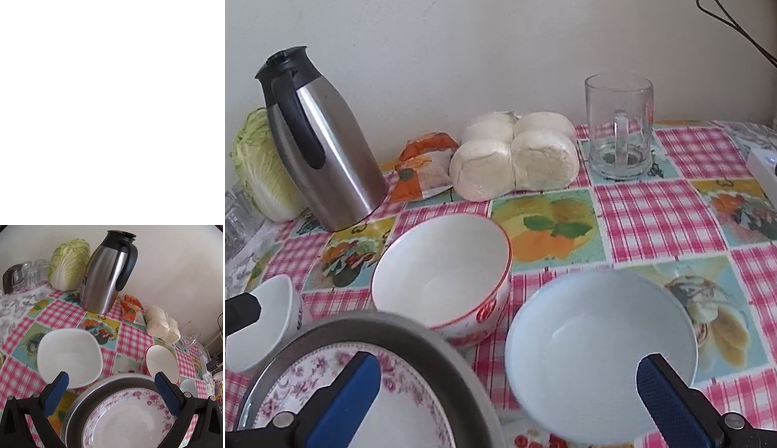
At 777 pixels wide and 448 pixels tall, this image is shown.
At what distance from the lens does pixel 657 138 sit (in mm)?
409

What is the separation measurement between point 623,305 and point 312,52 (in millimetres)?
608

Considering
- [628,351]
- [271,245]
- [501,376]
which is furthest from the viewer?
[271,245]

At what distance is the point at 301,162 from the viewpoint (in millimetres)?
346

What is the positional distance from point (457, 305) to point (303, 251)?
0.301 metres

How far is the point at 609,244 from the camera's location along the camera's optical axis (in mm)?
278

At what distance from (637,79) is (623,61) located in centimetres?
15.8

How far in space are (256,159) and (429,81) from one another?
31.3cm

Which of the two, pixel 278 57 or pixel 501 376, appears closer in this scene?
pixel 501 376

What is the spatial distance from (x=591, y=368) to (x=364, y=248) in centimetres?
30.3

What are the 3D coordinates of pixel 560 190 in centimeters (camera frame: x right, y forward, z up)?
(7.0, 36.1, 4.0)

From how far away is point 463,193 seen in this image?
0.361m

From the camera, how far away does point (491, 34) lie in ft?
1.396

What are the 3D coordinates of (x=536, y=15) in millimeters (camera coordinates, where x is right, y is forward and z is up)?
(53, 400, 330)

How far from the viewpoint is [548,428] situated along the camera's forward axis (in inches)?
5.02

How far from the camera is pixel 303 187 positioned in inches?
14.69

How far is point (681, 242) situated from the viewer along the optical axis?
0.259m

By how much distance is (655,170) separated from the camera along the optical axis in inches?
14.06

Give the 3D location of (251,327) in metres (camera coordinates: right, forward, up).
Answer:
(-0.284, 0.248, -0.105)

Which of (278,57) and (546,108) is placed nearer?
(278,57)

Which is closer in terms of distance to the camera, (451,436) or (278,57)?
(451,436)

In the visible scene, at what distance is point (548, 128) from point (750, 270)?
0.850ft

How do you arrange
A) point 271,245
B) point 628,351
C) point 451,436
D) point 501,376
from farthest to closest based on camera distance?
point 271,245
point 501,376
point 628,351
point 451,436
